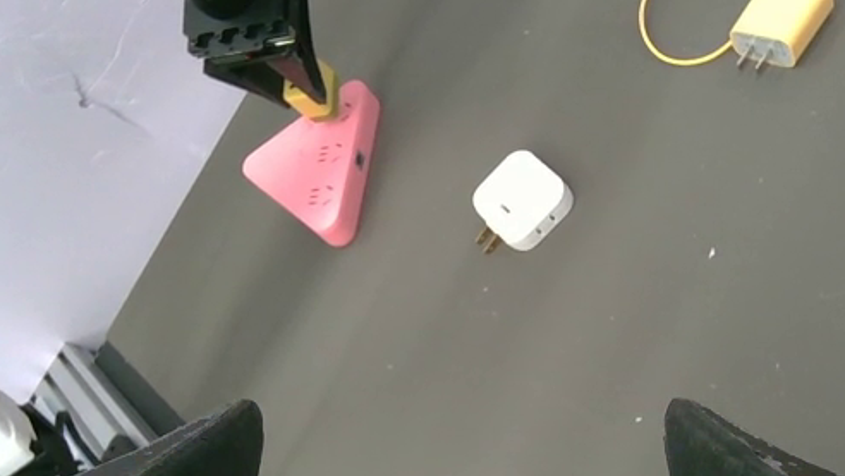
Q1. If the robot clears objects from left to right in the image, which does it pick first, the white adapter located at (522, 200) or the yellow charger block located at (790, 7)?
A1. the white adapter

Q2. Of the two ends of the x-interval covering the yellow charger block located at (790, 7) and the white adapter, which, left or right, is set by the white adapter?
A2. left

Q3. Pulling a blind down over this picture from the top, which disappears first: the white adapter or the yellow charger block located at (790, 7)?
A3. the yellow charger block

